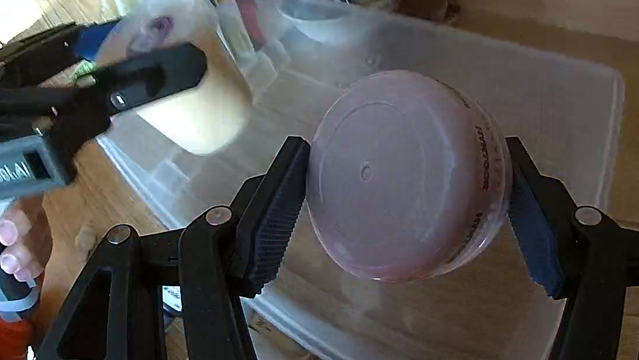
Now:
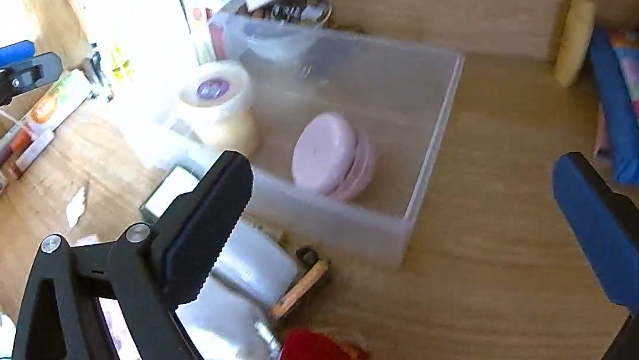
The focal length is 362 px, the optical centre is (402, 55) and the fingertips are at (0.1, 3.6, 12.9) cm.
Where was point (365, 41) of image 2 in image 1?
[468, 37]
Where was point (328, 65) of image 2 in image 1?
[410, 57]
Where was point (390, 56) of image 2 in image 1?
[510, 64]
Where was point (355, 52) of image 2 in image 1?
[453, 48]
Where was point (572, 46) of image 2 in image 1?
out of view
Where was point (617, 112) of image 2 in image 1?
out of view
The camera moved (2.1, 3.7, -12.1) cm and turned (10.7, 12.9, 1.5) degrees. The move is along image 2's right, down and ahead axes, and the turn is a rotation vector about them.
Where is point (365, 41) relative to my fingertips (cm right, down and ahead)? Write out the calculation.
Same point in image 1: (468, 37)
Lens distortion: small
With the camera's turn undone = (468, 37) rotated by (-10.7, -12.9, -1.5) degrees = (386, 104)
Shift in y = 104 − 41 = 63 px
Pixels from centre = 104 − 55 = 49 px
Depth = (focal length × move down − pixels from centre × move ahead) / shift = (362 × 3.7 − 49 × (-12.1)) / 63 = (1339.4 − (-592.9)) / 63 = 1932.3 / 63 = 30.7 cm
Right of the camera = (x − centre x) × depth / focal length = (365 − 402) × 30.7 / 362 = -3.1 cm
Down from the camera = (y − centre y) × depth / focal length = (41 − 55) × 30.7 / 362 = -1.2 cm
From the fingertips = (right, down, depth) − fingertips = (-3.1, -1.2, 30.7) − (0.1, 3.6, 12.9) = (-3.2, -4.8, 17.8) cm
Between the fingers? no
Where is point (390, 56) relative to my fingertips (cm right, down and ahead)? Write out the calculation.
Same point in image 1: (510, 64)
Lens distortion: small
With the camera's turn undone = (510, 64) rotated by (-10.7, -12.9, -1.5) degrees = (428, 130)
Shift in y = 130 − 56 = 74 px
Pixels from centre = 130 − 55 = 75 px
Depth = (focal length × move down − pixels from centre × move ahead) / shift = (362 × 3.7 − 75 × (-12.1)) / 74 = (1339.4 − (-907.5)) / 74 = 2246.9 / 74 = 30.4 cm
Right of the camera = (x − centre x) × depth / focal length = (390 − 402) × 30.4 / 362 = -1.0 cm
Down from the camera = (y − centre y) × depth / focal length = (56 − 55) × 30.4 / 362 = 0.1 cm
From the fingertips = (right, down, depth) − fingertips = (-1.0, 0.1, 30.4) − (0.1, 3.6, 12.9) = (-1.1, -3.5, 17.5) cm
Between the fingers? no
